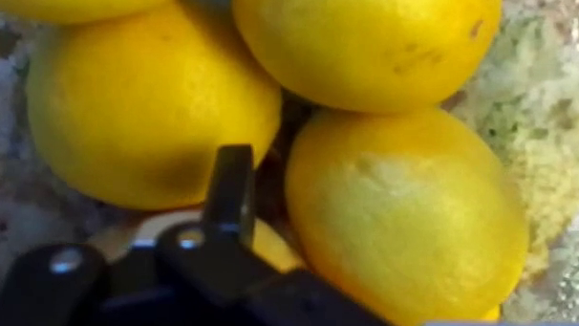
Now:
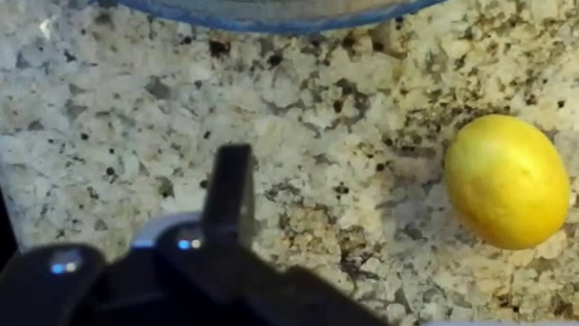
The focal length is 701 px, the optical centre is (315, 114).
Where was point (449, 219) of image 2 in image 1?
out of view
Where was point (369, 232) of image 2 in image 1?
out of view
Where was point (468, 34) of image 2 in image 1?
out of view
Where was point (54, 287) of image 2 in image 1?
on the gripper
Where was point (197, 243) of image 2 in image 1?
on the gripper
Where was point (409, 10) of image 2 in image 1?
out of view
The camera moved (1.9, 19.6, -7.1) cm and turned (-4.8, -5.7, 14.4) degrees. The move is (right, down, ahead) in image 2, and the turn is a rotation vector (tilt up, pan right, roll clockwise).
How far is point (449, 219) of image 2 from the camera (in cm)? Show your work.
In image 1: out of view, so can't triangulate
Depth by eye ≈ 38.2 cm
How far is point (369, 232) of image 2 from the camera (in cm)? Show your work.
In image 1: out of view, so can't triangulate
Depth by eye ≈ 38.2 cm
